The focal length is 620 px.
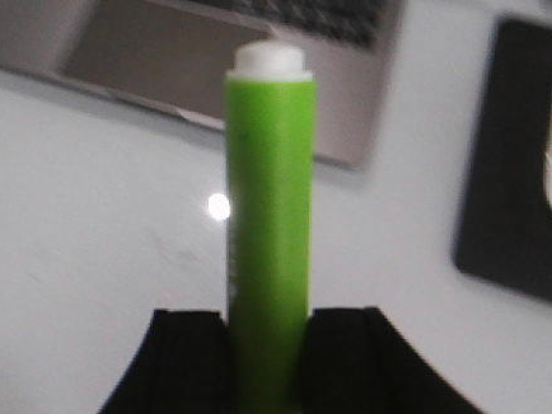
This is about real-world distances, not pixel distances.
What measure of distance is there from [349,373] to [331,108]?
337 millimetres

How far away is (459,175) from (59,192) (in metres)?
0.258

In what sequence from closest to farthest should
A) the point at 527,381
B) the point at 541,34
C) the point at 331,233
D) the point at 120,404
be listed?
the point at 120,404, the point at 527,381, the point at 331,233, the point at 541,34

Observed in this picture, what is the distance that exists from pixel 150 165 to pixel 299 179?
12.73 inches

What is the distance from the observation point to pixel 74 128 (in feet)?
1.383

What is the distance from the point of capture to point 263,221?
0.324 ft

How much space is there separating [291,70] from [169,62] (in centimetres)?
36.2

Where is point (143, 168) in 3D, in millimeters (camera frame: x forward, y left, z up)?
(408, 87, 26)

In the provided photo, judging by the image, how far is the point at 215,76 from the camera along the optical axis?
0.432 meters

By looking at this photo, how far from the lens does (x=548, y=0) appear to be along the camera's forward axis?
19.02 inches

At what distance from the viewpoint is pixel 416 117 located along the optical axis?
43.0 cm

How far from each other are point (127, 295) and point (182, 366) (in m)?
0.282

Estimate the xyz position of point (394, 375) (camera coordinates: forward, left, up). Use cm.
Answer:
(9.4, -1.7, -2.5)

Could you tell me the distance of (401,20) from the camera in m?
0.468

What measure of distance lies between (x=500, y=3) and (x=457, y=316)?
254 mm

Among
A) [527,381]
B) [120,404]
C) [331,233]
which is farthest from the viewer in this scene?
[331,233]

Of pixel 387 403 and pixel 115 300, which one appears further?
pixel 115 300

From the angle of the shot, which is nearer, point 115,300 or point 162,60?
point 115,300

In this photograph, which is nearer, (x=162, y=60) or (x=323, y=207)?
(x=323, y=207)

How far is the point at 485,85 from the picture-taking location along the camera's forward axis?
0.443 metres

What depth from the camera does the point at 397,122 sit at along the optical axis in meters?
0.428

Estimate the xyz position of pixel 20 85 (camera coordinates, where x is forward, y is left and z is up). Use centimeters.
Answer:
(43.7, 18.0, 8.6)

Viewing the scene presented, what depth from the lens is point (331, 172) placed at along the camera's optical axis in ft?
1.342
